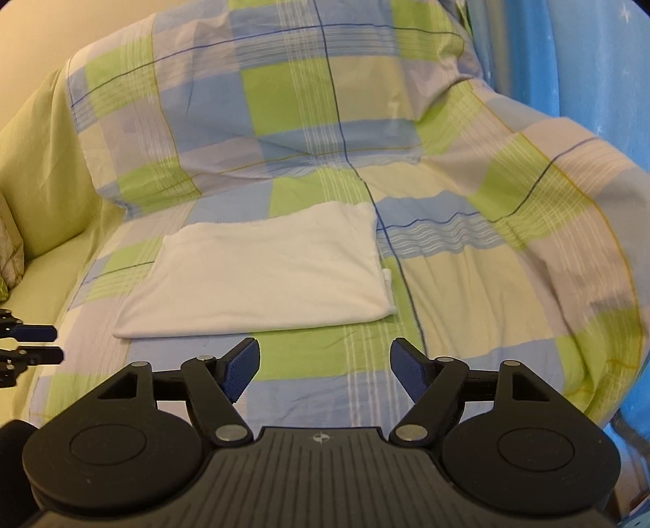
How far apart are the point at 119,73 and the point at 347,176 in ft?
1.735

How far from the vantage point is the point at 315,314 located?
0.317 meters

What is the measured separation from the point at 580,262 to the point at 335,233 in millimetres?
318

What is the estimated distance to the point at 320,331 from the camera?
1.012 ft

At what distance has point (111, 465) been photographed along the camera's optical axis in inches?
1.56

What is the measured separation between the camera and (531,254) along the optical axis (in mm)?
323

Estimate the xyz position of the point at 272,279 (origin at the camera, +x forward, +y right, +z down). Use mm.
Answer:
(368, -63, 4)

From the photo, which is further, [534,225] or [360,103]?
[360,103]

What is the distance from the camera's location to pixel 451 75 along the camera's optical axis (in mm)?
481

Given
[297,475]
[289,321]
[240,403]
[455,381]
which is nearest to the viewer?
[297,475]

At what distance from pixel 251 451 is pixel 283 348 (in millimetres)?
253

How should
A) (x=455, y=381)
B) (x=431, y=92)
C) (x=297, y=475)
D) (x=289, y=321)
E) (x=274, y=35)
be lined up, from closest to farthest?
(x=297, y=475) < (x=455, y=381) < (x=289, y=321) < (x=274, y=35) < (x=431, y=92)

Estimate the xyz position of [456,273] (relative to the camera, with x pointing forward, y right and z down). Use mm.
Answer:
(331, 154, -3)

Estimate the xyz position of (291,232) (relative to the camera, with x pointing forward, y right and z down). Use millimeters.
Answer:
(435, -47, -63)

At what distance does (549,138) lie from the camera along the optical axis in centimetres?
27.7

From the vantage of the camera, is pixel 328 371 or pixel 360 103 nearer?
pixel 328 371

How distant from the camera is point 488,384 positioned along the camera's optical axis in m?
0.078

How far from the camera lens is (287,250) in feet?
1.335

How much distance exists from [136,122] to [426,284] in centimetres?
60.8

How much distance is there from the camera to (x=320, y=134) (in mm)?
574

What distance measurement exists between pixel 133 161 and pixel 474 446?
2.290ft

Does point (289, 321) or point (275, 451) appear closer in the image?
point (275, 451)

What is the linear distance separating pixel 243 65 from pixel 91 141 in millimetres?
370
